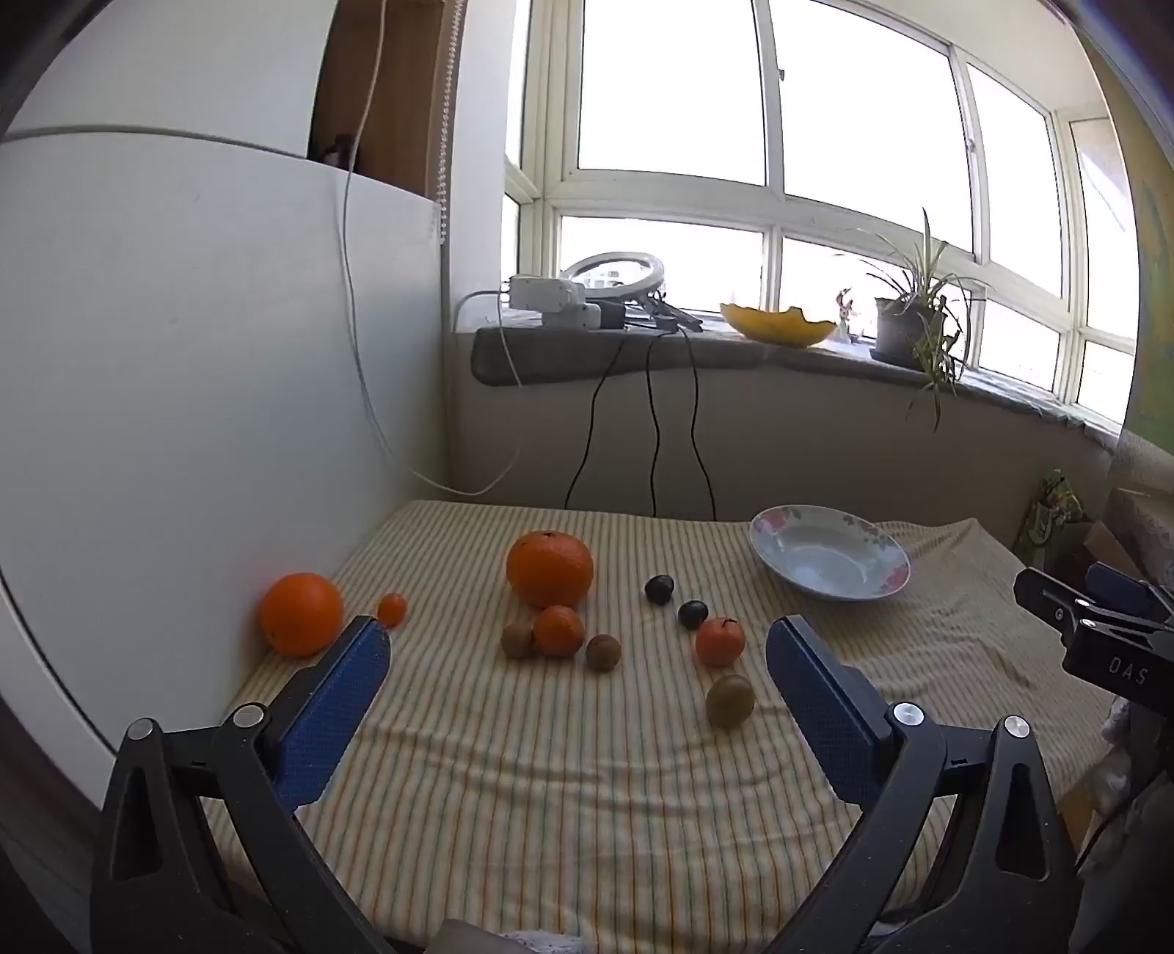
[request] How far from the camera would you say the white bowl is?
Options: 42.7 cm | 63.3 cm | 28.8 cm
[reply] 42.7 cm
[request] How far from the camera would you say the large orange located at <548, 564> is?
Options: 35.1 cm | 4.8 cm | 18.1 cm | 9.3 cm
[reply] 35.1 cm
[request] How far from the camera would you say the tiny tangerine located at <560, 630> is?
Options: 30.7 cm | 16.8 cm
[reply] 30.7 cm
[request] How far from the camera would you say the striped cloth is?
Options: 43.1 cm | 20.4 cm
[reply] 20.4 cm
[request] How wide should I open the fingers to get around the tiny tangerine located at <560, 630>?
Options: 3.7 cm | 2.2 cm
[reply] 3.7 cm
